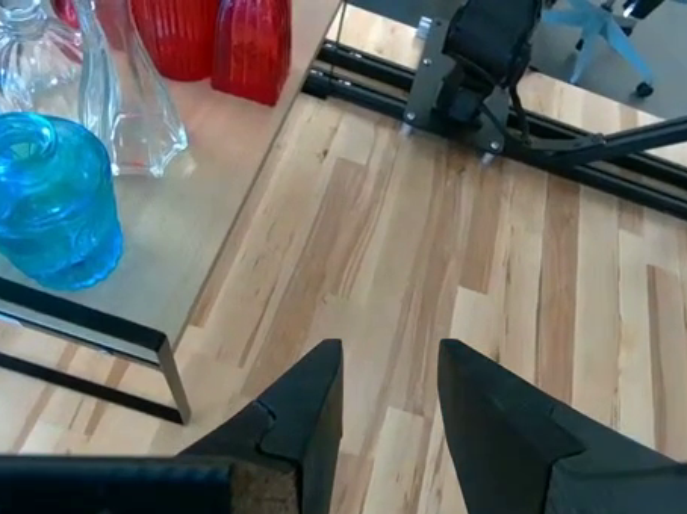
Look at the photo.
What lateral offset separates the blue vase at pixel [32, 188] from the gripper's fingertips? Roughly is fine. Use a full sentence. Measured sideways from the fingers, the position of the blue vase at pixel [32, 188] is 0.16 m left.
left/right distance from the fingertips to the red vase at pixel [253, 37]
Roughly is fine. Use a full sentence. The arm's lateral step to align the jaws with the red vase at pixel [253, 37] is 0.08 m left.
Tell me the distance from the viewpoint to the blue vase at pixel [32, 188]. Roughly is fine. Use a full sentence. Looking through the camera, the blue vase at pixel [32, 188] is about 0.22 m away.
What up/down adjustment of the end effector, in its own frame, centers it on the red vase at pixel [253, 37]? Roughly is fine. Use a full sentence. Relative to where the jaws point in the wrist view, the red vase at pixel [253, 37] is 0.10 m up.
